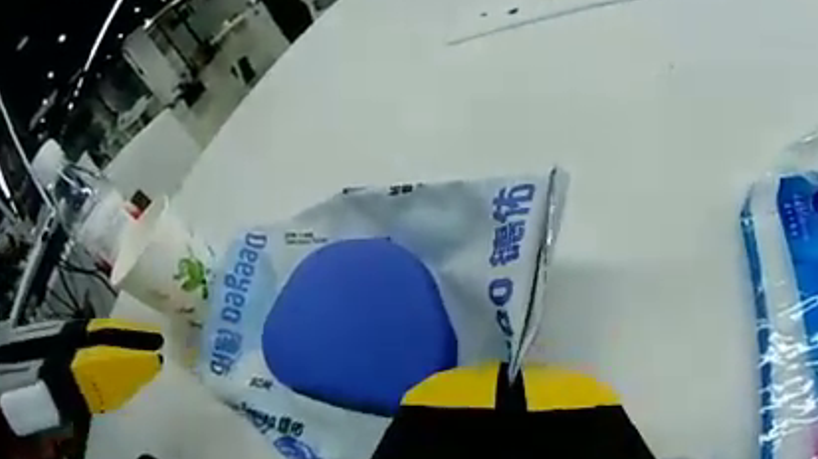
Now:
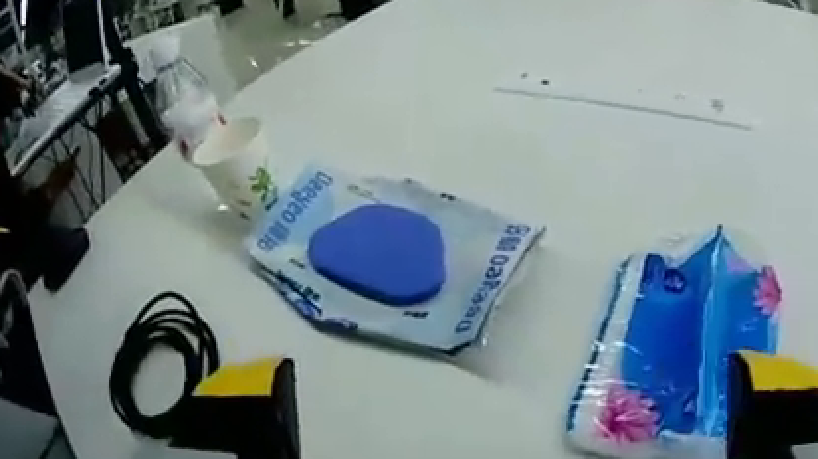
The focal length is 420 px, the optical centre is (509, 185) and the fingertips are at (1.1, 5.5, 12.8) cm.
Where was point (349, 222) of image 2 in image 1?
[298, 290]
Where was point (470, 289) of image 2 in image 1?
[500, 344]
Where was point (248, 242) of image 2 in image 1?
[202, 368]
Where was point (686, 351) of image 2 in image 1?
out of view
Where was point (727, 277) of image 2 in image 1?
out of view
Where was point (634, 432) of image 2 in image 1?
out of view
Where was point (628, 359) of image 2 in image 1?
out of view
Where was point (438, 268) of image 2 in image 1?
[439, 319]
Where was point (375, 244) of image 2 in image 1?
[340, 312]
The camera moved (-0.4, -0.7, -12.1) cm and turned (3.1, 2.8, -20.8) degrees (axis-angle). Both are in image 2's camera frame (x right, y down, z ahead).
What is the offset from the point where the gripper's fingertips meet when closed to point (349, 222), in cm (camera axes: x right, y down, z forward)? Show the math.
Match in image 1: (298, 290)
Lens distortion: too large to triangulate
Estimated depth ~ 30.1 cm
Right of the camera ~ -12.1 cm
Down from the camera ~ 2.8 cm
From the fingertips = (right, down, depth) - fingertips = (-12.1, 2.8, 30.1) - (1.1, 5.5, 12.8) = (-13.2, -2.7, 17.3) cm
If I closed now, would that point be between the fingertips? no
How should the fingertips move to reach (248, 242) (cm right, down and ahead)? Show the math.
Match in image 1: (202, 368)
Lens distortion: too large to triangulate
Estimated depth ~ 28.3 cm
Right of the camera ~ -20.6 cm
Down from the camera ~ 4.5 cm
From the fingertips = (right, down, depth) - fingertips = (-20.6, 4.5, 28.3) - (1.1, 5.5, 12.8) = (-21.7, -1.0, 15.5) cm
If I closed now, would that point be between the fingertips? no
